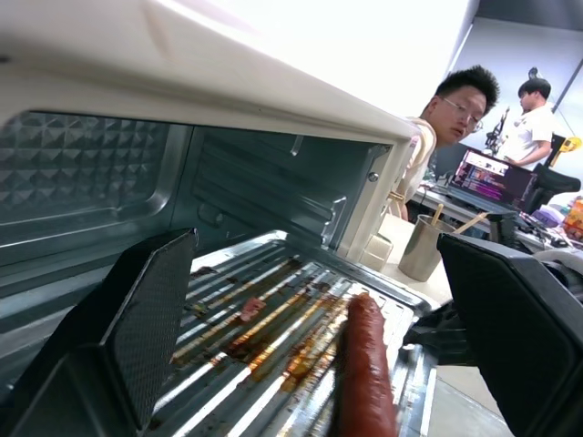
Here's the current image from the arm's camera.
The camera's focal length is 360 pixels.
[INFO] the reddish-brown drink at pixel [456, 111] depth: Not in the image
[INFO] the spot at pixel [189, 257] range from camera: 3.8 inches
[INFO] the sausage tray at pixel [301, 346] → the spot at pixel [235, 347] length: 1.6 inches
